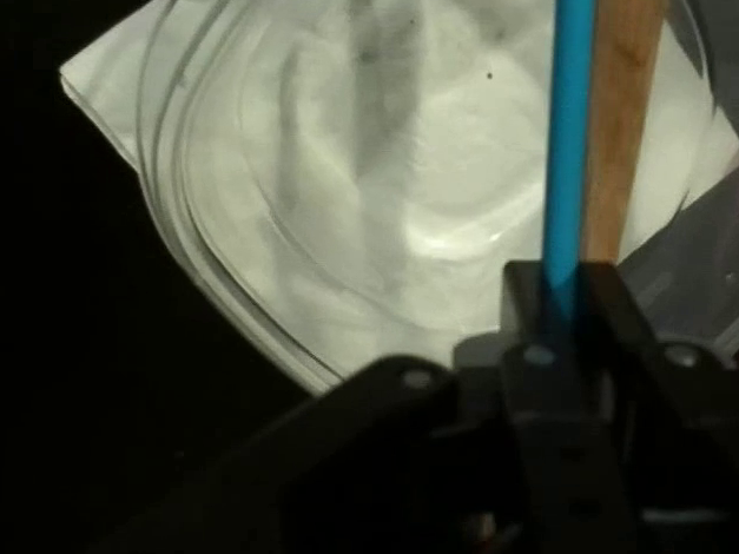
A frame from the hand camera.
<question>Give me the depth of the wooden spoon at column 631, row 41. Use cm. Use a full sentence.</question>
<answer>The distance between the lens and the wooden spoon at column 631, row 41 is 18.2 cm.</answer>
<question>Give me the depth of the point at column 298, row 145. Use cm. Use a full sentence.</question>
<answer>The distance between the lens and the point at column 298, row 145 is 28.6 cm.</answer>
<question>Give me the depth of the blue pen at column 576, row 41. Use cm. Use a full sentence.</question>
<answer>The distance between the lens and the blue pen at column 576, row 41 is 14.3 cm.</answer>
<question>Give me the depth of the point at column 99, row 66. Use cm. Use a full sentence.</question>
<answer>The distance between the lens and the point at column 99, row 66 is 26.8 cm.</answer>
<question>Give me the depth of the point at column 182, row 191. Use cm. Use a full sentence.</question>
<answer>The distance between the lens and the point at column 182, row 191 is 20.4 cm.</answer>
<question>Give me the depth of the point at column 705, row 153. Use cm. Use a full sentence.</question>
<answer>The distance between the lens and the point at column 705, row 153 is 29.8 cm.</answer>
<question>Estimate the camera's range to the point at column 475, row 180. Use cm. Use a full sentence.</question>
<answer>The camera is separated from the point at column 475, row 180 by 29.7 cm.</answer>
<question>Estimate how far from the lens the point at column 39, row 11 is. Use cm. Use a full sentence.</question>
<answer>The point at column 39, row 11 appears at a camera distance of 26.2 cm.</answer>
